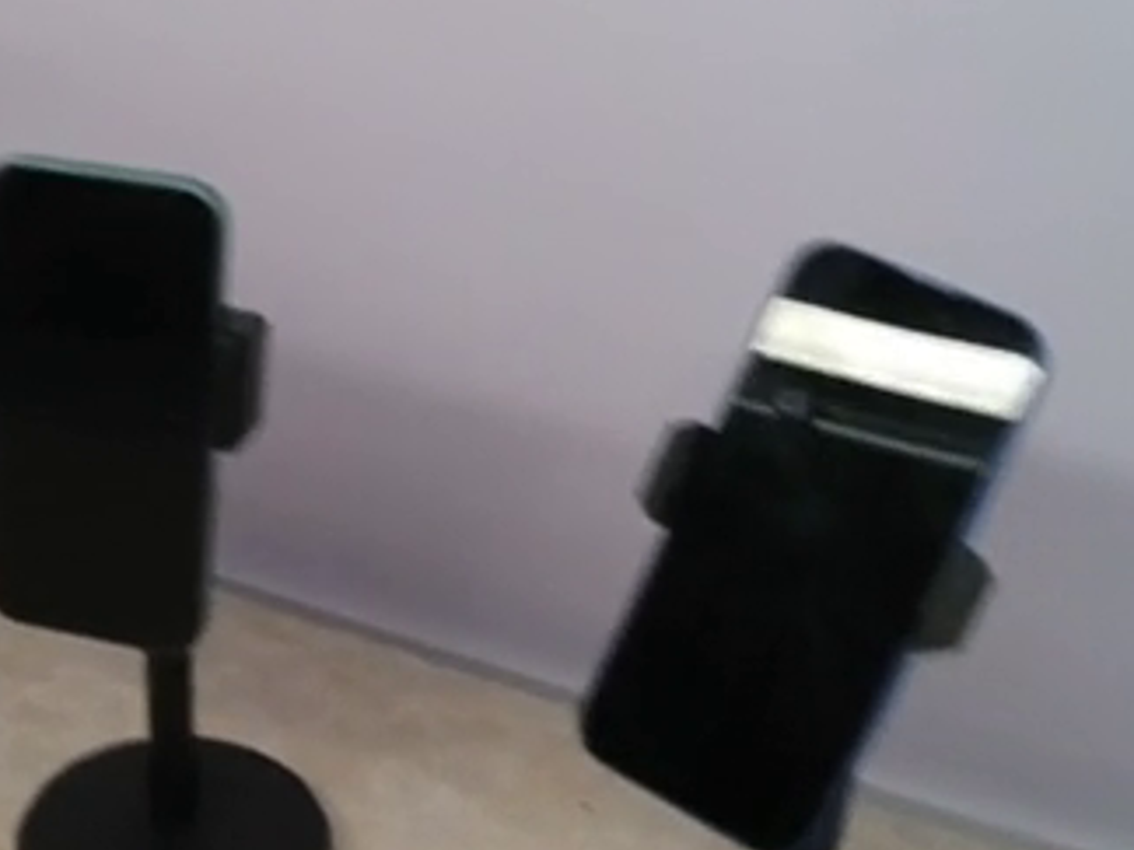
Input: What does the slim black phone at (887, 386) measure lengthwise (centimeters)? Number only.
Output: 14.4
Input: Please work out how wide the slim black phone at (887, 386) is. Answer in centimeters. Number only.
Output: 6.2
Input: Depth of the black slab-shaped smartphone at (99, 253) from the viewer (centimeters)? Number only.
Output: 47.8
Input: In this picture, how far from the camera is the slim black phone at (887, 386) (centimeters)? Number only.
Output: 42.2
